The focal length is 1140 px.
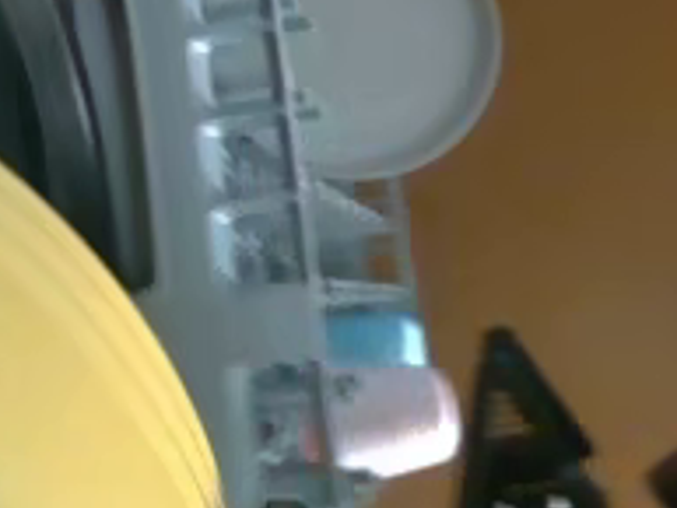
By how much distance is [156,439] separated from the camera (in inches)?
3.19

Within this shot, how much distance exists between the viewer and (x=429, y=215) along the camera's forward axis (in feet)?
3.512

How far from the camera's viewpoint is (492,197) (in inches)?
41.89

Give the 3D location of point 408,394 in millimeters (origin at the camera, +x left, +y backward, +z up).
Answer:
(-40, -689, -82)

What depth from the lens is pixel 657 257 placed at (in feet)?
3.411

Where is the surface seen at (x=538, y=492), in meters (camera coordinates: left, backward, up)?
(-0.080, -0.480, -0.096)

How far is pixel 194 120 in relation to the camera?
1.690 ft

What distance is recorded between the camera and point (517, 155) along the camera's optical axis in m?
1.065

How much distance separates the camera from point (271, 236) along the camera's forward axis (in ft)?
1.703

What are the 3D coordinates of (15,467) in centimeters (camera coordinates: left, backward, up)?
(1.8, -6.3, -1.2)

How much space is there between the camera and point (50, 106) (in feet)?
1.564

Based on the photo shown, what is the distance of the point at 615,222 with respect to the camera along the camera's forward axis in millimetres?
1046
